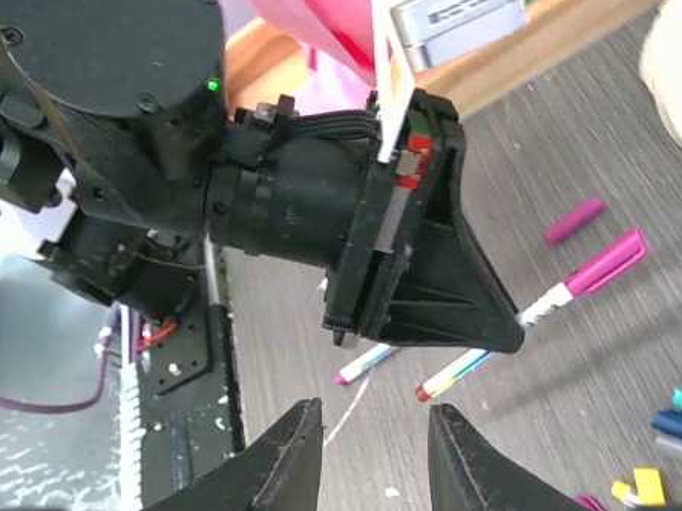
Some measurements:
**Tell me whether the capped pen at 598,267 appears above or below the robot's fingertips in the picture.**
above

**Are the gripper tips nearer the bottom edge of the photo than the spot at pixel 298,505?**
no

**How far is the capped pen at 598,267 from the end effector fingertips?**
17.6 centimetres

